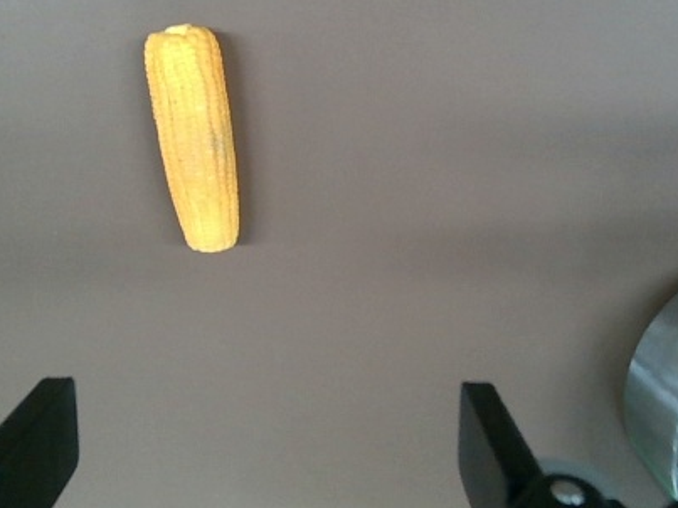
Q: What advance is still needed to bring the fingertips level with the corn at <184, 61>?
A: 10.3 in
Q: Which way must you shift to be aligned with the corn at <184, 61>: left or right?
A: left
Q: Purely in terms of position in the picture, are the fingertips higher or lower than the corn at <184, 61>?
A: lower
